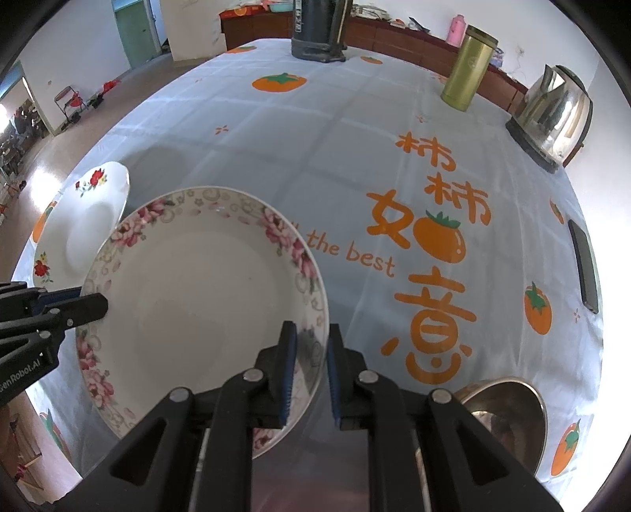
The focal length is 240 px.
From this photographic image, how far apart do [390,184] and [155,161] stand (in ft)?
0.897

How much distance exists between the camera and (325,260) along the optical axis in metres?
0.183

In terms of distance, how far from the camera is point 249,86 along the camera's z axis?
1.008 feet

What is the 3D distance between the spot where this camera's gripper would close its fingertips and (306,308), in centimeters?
1.6

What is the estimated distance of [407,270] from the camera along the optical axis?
18.2 centimetres

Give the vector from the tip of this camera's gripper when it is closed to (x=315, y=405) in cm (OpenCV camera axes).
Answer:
(0.3, 5.3, 1.3)

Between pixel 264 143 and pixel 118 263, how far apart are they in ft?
0.627

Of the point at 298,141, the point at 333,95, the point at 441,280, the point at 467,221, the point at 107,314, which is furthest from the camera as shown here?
the point at 333,95

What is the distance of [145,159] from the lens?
235 mm

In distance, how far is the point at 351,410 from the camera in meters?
0.067

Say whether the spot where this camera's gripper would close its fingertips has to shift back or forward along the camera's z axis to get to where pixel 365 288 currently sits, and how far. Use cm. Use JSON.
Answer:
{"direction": "forward", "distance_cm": 4.6}

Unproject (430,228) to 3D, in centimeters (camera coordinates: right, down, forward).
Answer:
(11.2, -3.8, 19.9)

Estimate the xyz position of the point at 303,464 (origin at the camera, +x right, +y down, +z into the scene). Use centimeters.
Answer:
(-0.3, 13.2, 12.4)

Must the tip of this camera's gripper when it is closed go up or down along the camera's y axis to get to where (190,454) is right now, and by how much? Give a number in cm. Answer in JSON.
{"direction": "down", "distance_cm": 1.9}

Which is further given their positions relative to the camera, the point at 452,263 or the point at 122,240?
the point at 452,263

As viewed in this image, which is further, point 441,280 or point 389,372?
point 441,280

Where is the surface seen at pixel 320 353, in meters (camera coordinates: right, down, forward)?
(0.006, 0.040, 0.110)

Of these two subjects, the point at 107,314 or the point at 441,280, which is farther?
the point at 441,280

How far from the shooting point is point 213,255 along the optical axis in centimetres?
15.8

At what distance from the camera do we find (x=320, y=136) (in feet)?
0.803

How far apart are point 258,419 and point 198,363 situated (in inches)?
3.83

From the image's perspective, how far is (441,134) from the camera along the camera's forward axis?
26.8 cm

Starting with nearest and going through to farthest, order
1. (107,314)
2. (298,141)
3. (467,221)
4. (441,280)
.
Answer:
(107,314)
(441,280)
(467,221)
(298,141)

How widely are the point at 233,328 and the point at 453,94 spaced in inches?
20.32

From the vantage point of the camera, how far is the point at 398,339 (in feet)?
0.525

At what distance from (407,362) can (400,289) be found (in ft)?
0.183

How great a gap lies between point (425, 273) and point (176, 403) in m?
0.188
